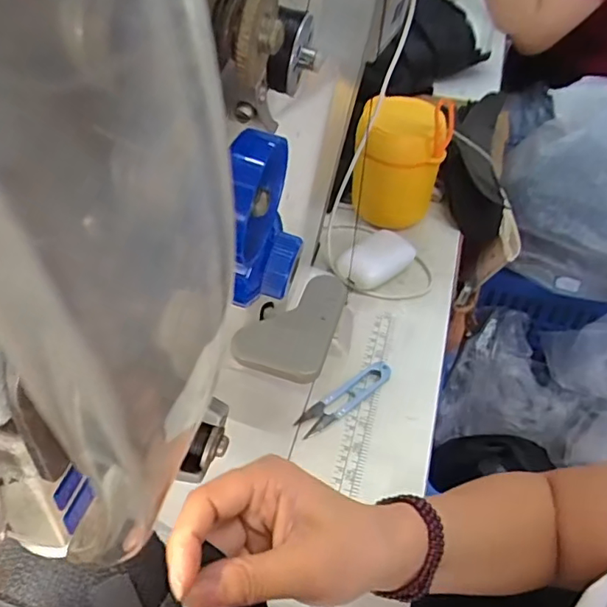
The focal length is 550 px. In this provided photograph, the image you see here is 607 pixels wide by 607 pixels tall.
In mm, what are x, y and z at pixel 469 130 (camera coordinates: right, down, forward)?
(208, -217, 692)

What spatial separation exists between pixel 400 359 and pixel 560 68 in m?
0.830

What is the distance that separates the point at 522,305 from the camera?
0.887 meters

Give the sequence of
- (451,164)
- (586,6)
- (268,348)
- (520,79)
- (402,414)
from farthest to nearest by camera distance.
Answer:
(520,79) > (586,6) > (451,164) > (402,414) > (268,348)

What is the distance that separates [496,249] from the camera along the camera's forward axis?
2.085 ft

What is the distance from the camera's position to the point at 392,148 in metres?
0.562

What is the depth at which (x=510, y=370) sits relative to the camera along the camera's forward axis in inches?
30.34

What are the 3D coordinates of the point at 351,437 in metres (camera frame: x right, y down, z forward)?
(0.040, 0.114, 0.467)

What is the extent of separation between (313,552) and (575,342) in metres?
0.670

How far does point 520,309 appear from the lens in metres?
0.892

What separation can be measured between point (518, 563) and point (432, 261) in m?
0.334

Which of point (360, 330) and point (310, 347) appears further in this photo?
point (360, 330)

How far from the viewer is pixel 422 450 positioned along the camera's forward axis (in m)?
0.462

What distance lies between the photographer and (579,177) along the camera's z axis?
26.67 inches

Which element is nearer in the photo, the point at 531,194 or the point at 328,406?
the point at 328,406

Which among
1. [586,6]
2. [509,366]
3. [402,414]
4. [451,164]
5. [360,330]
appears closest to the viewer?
[402,414]

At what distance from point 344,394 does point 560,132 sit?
463 mm

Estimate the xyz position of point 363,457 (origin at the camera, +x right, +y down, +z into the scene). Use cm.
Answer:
(4.9, 12.7, 45.5)

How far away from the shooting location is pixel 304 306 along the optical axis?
44.4cm

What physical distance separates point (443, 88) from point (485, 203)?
1.032ft

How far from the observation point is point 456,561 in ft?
1.032

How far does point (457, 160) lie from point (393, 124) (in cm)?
13.2

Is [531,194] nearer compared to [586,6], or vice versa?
[531,194]
